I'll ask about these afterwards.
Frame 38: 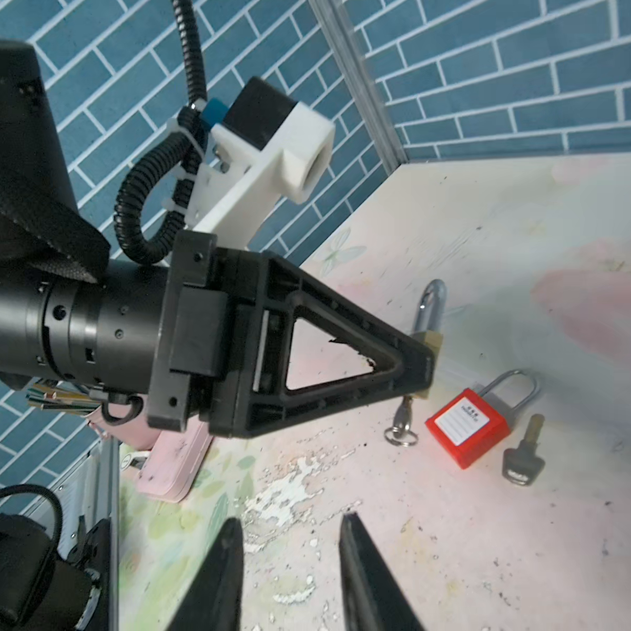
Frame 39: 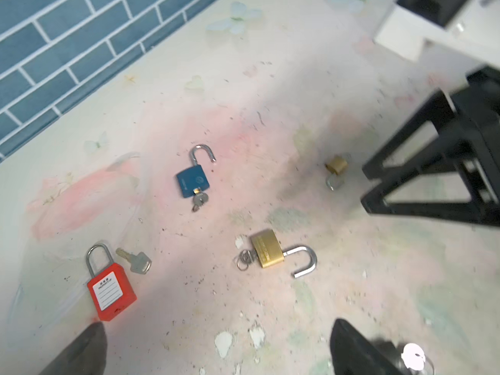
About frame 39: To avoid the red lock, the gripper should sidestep right.
